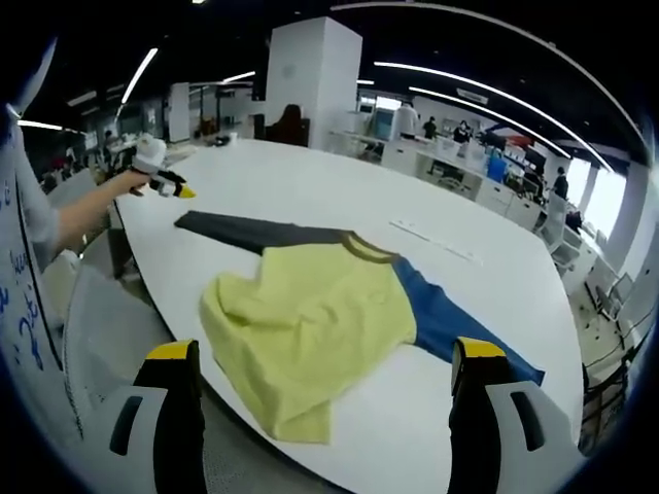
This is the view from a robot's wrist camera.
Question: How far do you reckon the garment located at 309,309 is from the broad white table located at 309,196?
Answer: The broad white table located at 309,196 lies at a distance from the garment located at 309,309 of about 45.2 cm.

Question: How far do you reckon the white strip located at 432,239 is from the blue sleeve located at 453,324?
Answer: The blue sleeve located at 453,324 lies at a distance from the white strip located at 432,239 of about 29.7 cm.

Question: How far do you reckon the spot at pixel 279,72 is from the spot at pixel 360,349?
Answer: The spot at pixel 360,349 lies at a distance from the spot at pixel 279,72 of about 357.1 cm.

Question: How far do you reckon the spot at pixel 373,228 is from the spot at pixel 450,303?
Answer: The spot at pixel 450,303 lies at a distance from the spot at pixel 373,228 of about 28.4 cm.

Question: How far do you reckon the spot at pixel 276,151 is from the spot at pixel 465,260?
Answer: The spot at pixel 465,260 lies at a distance from the spot at pixel 276,151 of about 116.1 cm.

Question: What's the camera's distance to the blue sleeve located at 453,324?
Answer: In camera coordinates, the blue sleeve located at 453,324 has a depth of 32.5 cm.

